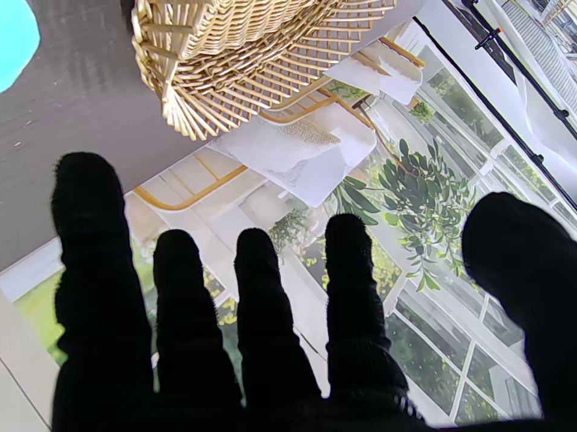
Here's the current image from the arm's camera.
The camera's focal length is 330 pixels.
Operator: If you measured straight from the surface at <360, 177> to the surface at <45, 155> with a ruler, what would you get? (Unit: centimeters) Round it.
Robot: Around 62 centimeters, point to point.
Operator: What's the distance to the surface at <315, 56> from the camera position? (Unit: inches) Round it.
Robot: It's about 15 inches away.
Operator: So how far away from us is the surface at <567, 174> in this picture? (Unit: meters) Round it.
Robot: The camera is 2.17 meters from the surface at <567, 174>.
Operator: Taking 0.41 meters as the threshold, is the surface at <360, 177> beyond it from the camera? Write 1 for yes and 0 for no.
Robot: 1
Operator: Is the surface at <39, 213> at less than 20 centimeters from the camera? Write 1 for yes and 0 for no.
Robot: 0
